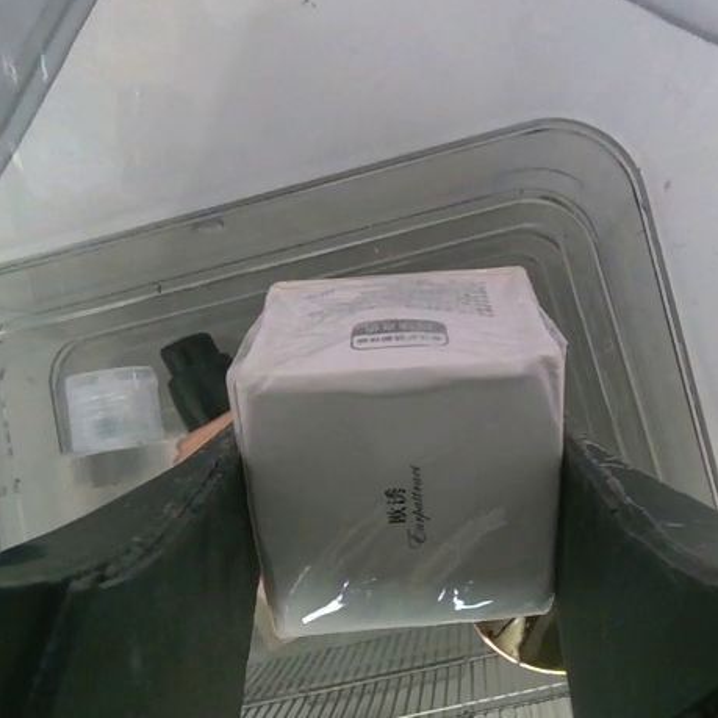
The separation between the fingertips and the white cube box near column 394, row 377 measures 4 centimetres.
